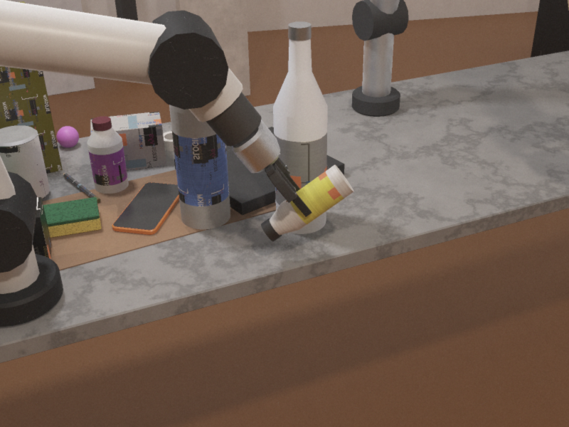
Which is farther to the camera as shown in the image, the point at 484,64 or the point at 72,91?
the point at 484,64

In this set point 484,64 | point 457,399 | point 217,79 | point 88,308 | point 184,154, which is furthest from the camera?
point 484,64

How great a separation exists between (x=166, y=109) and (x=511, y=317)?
5.979 ft

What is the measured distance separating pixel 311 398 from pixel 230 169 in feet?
2.189

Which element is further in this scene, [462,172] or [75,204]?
[462,172]

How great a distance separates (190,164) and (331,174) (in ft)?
0.691

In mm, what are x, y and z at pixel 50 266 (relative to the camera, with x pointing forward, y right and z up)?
(927, -305, -69)

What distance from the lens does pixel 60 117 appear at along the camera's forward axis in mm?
3050

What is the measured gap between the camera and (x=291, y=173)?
1.004 meters

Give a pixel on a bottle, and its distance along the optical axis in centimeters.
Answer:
[107,157], 113.4 centimeters

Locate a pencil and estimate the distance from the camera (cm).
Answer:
(81,187), 117.1 cm

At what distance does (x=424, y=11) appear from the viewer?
421.7cm

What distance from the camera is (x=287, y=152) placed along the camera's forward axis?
3.248 feet

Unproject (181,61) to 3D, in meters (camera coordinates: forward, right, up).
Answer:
(0.795, -0.116, 0.170)

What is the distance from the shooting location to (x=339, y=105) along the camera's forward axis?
1.479m

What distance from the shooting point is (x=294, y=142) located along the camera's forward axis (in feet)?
3.210

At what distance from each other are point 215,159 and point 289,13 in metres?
3.247

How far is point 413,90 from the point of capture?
154.9 cm

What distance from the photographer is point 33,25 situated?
748 mm
